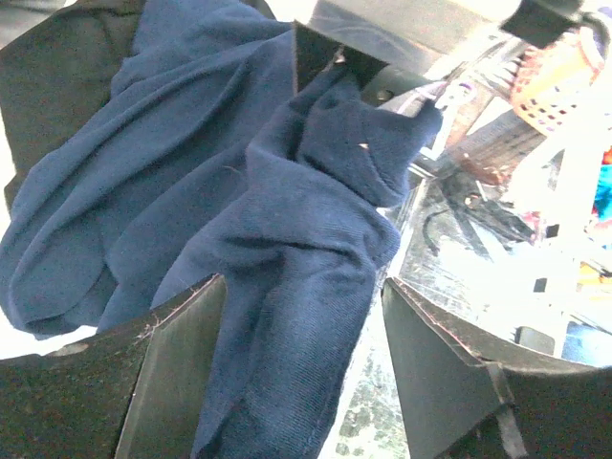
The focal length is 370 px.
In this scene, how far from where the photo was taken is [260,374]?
0.123 meters

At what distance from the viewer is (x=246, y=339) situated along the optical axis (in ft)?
0.450

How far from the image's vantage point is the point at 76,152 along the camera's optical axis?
31.1 centimetres

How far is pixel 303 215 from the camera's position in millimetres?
132

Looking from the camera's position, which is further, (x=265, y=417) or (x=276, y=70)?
(x=276, y=70)

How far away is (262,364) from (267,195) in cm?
6.0

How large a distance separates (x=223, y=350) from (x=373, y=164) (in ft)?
0.284

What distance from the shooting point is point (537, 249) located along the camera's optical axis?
2.195 feet

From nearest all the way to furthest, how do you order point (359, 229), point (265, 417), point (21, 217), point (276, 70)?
point (265, 417), point (359, 229), point (276, 70), point (21, 217)

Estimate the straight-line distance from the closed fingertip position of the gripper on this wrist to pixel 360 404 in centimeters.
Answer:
48.2

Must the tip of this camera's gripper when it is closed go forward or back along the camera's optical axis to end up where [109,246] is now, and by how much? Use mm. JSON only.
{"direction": "forward", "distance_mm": 161}

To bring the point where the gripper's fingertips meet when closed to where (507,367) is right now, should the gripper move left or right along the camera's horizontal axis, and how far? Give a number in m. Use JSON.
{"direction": "right", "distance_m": 0.035}

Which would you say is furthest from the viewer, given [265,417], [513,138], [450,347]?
[513,138]

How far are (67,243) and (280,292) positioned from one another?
0.895 feet

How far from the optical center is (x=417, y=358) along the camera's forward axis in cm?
9.9

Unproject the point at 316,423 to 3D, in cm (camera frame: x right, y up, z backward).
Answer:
(0.3, -6.3, -12.1)

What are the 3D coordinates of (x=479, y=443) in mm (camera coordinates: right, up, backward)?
(32, -40, -69)

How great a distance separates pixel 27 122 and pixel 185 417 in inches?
13.05

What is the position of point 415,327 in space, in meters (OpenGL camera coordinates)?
(0.029, -0.026, -0.101)

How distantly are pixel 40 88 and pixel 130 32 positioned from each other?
0.090 m

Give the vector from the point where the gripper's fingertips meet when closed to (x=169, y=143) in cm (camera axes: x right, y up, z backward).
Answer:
(-10.6, 8.8, -14.7)

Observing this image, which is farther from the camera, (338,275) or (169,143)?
(169,143)

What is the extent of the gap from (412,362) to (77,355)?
8.2 cm

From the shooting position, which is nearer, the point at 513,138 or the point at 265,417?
the point at 265,417

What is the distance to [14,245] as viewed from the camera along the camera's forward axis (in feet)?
1.082

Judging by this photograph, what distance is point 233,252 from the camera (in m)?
0.147

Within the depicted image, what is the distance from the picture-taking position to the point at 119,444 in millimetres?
71
